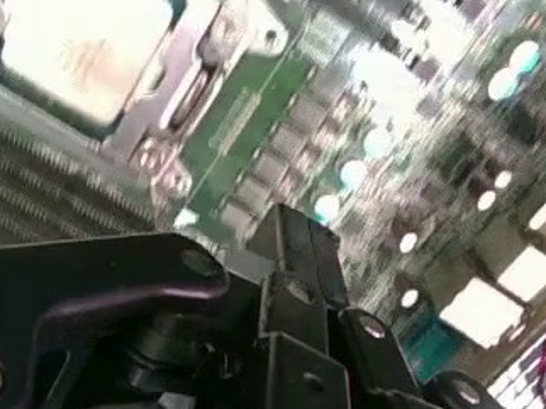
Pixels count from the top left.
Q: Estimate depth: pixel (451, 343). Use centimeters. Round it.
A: 24 centimeters
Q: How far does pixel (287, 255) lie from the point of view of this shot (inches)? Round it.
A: 6 inches
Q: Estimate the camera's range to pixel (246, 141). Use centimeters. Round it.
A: 23 centimeters
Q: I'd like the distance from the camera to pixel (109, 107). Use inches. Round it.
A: 8 inches
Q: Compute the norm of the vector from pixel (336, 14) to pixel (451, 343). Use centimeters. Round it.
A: 12 centimeters
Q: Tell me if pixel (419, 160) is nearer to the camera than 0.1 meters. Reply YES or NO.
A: NO
